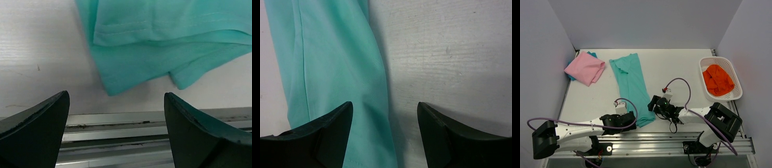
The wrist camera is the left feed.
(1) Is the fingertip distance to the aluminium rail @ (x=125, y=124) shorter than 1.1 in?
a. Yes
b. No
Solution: b
